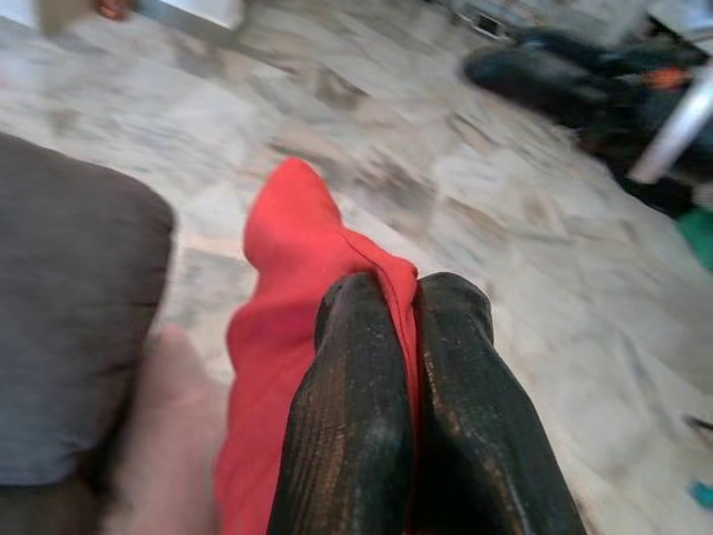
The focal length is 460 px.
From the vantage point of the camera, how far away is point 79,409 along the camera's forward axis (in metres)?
0.335

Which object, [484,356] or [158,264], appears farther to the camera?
[158,264]

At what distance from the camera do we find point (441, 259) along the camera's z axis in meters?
1.424

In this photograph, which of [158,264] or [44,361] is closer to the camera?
[44,361]

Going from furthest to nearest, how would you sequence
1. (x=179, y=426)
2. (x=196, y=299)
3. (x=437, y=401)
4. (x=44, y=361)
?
(x=196, y=299), (x=179, y=426), (x=44, y=361), (x=437, y=401)

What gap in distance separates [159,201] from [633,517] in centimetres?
123.9

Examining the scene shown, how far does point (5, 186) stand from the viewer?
353mm

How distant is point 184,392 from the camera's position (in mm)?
577

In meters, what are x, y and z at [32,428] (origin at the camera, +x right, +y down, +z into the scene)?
(-0.233, 0.114, 0.320)

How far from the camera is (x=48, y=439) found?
32.6 cm

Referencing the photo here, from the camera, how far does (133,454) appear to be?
0.522 metres

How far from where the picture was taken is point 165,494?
1.658 ft

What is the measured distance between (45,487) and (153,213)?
24.1 centimetres

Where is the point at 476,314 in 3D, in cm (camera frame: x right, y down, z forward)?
(1.9, 0.7, 7.3)

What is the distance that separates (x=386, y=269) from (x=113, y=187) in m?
0.395

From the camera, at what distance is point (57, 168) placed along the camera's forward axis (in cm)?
38.7

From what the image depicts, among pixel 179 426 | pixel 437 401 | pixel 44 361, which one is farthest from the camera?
pixel 179 426

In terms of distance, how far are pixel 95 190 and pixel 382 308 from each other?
1.309ft

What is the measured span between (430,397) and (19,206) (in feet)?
1.320

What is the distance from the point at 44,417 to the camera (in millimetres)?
322

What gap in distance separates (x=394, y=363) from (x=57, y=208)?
391 mm

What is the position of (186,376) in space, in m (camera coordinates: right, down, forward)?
(-0.227, 0.142, 0.593)

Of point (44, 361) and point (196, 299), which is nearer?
point (44, 361)
